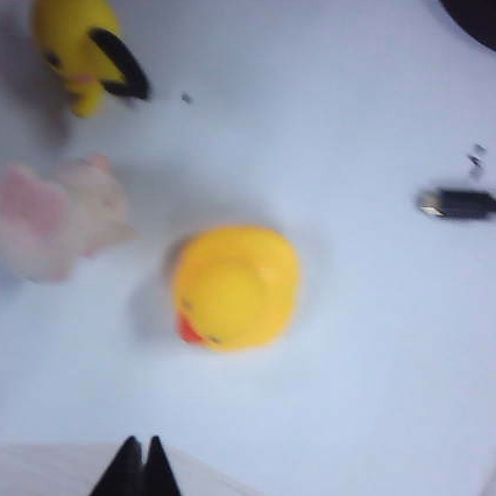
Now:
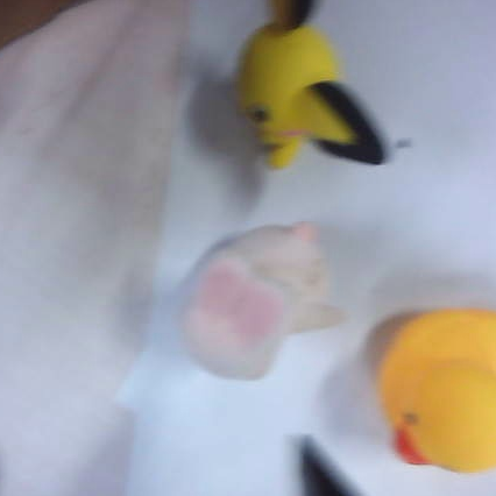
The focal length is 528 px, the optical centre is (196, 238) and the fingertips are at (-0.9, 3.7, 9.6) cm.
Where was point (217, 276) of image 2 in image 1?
[10, 183]
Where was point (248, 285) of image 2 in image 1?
[36, 187]
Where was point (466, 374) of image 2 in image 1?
[228, 268]
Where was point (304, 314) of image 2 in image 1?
[101, 229]
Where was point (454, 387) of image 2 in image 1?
[219, 278]
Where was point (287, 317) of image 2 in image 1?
[81, 225]
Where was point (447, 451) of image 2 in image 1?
[212, 323]
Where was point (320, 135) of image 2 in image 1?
[101, 77]
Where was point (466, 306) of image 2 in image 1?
[236, 224]
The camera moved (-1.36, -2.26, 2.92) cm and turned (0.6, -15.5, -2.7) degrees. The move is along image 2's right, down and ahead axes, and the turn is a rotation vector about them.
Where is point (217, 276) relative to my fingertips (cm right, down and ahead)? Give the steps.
Same point in image 1: (10, 183)
Lens distortion: small
With the camera's turn undone = (10, 183) rotated by (-0.6, 15.5, 2.7) degrees = (162, 186)
Shift in y = 186 - 276 = -90 px
Pixels from centre = 186 - 238 = -52 px
Depth = (focal length × move down - pixels from centre × move ahead) / shift = (528 × (-2.26) - (-52) × 2.92) / (-90) = (-1193.28 - (-151.84)) / (-90) = -1041.44 / (-90) = 11.6 cm
Right of the camera = (x - centre x) × depth / focal length = (217 - 196) × 11.6 / 528 = 0.5 cm
Down from the camera = (y - centre y) × depth / focal length = (276 - 238) × 11.6 / 528 = 0.8 cm
Offset = (right, down, depth) - fingertips = (0.5, 0.8, 11.6) - (-0.9, 3.7, 9.6) = (1.4, -2.9, 2.0) cm
Would the fingertips close on that exact spot? no
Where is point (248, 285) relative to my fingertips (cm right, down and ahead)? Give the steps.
Same point in image 1: (36, 187)
Lens distortion: small
With the camera's turn undone = (36, 187) rotated by (-0.6, 15.5, 2.7) degrees = (186, 191)
Shift in y = 191 - 285 = -94 px
Pixels from centre = 191 - 238 = -47 px
Depth = (focal length × move down - pixels from centre × move ahead) / shift = (528 × (-2.26) - (-47) × 2.92) / (-94) = (-1193.28 - (-137.24)) / (-94) = -1056.04 / (-94) = 11.2 cm
Right of the camera = (x - centre x) × depth / focal length = (248 - 196) × 11.2 / 528 = 1.1 cm
Down from the camera = (y - centre y) × depth / focal length = (285 - 238) × 11.2 / 528 = 1.0 cm
Offset = (right, down, depth) - fingertips = (1.1, 1.0, 11.2) - (-0.9, 3.7, 9.6) = (2.0, -2.7, 1.6) cm
Would the fingertips close on that exact spot? no
